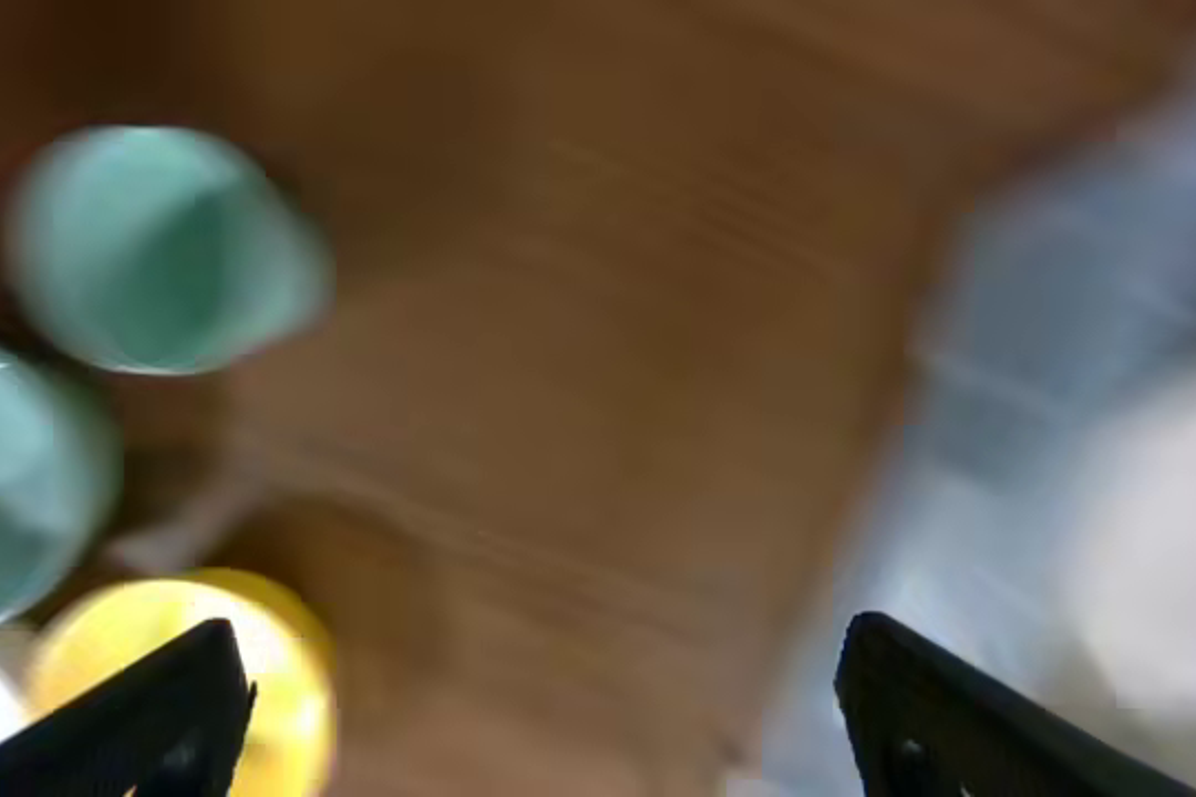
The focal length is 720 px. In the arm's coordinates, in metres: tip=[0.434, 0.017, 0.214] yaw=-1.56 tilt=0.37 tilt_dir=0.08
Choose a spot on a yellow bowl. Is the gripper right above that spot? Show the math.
Yellow bowl: pixel (142, 612)
Spot straight below the gripper: (562, 432)
Error right in the image ≈ -0.188 m
Error up in the image ≈ -0.083 m
Image right, in the arm's axes = (cos(yaw), sin(yaw)) = (cos(-1.56), sin(-1.56)) = (0.011, -1.000)
Image up, in the arm's axes = (-sin(yaw), cos(yaw)) = (1.000, 0.011)
Move = error right × image right + error up × image up = -0.188 × (0.011, -1.000) + (-0.083) × (1.000, 0.011) = (-0.085, 0.187) m
New position = tip + move = (0.434, 0.017) + (-0.085, 0.187) = (0.349, 0.204) m
Distance to move = √((-0.085)² + 0.187²) = 0.205 m
Lined up (within 0.02 m)? 0.205 ≥ 0.02, so no
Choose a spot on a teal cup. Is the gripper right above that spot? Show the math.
Teal cup: pixel (167, 262)
Spot straight below the gripper: (562, 432)
Error right in the image ≈ -0.171 m
Error up in the image ≈ 0.073 m
Image right, in the arm's axes = (cos(yaw), sin(yaw)) = (cos(-1.56), sin(-1.56)) = (0.011, -1.000)
Image up, in the arm's axes = (-sin(yaw), cos(yaw)) = (1.000, 0.011)
Move = error right × image right + error up × image up = -0.171 × (0.011, -1.000) + 0.073 × (1.000, 0.011) = (0.071, 0.172) m
New position = tip + move = (0.434, 0.017) + (0.071, 0.172) = (0.505, 0.189) m
Distance to move = √(0.071² + 0.172²) = 0.186 m
Lined up (within 0.02 m)? 0.186 ≥ 0.02, so no
